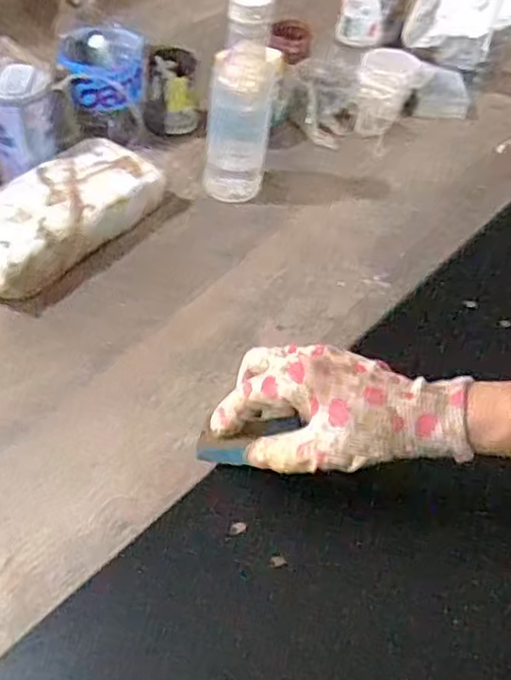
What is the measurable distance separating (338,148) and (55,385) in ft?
1.698

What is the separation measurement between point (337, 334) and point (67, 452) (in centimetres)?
28.8

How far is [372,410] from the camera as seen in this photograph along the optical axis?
1.289 ft

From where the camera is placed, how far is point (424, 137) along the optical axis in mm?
929

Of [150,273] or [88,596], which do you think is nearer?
[88,596]

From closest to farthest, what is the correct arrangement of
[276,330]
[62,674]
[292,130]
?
1. [62,674]
2. [276,330]
3. [292,130]

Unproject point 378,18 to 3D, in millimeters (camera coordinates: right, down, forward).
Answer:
(167, -452, 992)

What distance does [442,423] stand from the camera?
39.2cm

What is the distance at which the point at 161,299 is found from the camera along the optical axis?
0.657 m

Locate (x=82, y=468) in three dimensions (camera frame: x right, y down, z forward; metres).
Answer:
(-0.142, 0.105, 0.521)

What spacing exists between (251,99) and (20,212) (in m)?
0.279

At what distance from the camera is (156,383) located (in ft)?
1.911

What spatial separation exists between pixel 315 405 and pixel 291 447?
1.21 inches

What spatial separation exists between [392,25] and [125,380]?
0.715 metres

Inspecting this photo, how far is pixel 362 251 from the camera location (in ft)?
2.475

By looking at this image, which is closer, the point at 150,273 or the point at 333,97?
the point at 150,273

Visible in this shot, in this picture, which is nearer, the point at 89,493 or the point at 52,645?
the point at 52,645

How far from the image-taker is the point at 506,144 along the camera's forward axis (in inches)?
37.59

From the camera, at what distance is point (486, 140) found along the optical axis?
0.957 meters

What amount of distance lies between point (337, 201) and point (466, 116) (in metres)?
0.292

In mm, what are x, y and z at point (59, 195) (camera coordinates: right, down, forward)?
(-199, -145, 656)

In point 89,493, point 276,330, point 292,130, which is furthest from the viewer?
point 292,130

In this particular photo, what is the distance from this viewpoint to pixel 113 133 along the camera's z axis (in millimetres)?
829
